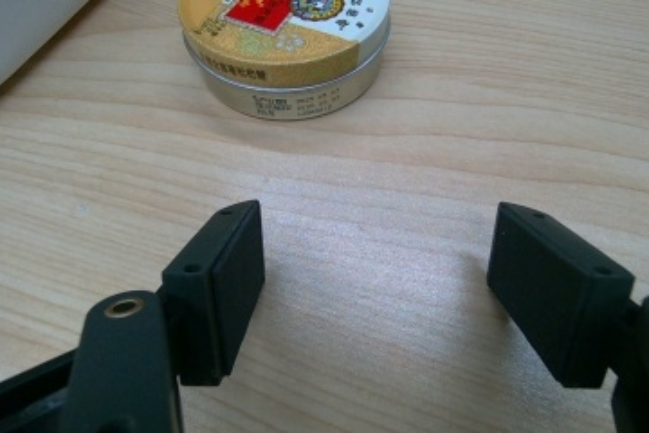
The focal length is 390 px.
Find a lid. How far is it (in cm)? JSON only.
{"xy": [271, 42], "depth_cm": 11.8}
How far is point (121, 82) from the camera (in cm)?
14.3
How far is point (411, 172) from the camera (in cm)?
12.4
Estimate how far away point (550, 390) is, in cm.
9.4
